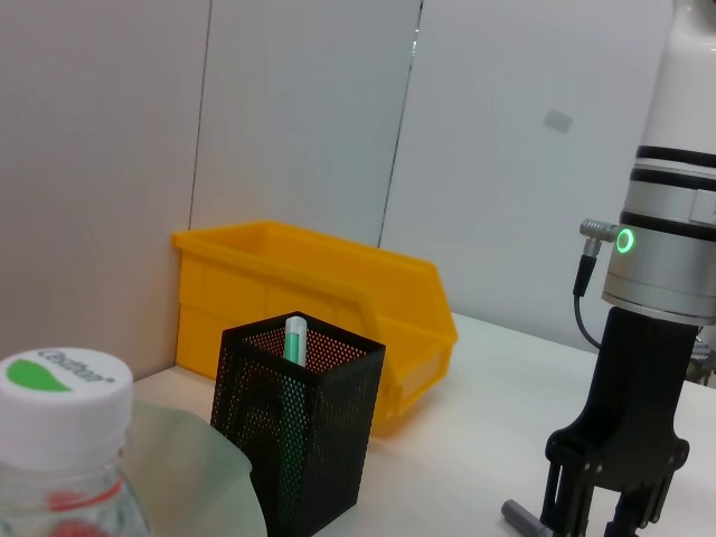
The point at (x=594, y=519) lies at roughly 46.6 cm from the camera.
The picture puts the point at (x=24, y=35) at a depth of 40.1 cm.
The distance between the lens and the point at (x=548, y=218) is 85.2 cm.
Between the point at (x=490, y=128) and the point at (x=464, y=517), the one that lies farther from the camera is the point at (x=490, y=128).
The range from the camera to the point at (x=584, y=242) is 84.1 cm.
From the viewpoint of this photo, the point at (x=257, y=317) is 53.8 cm away.
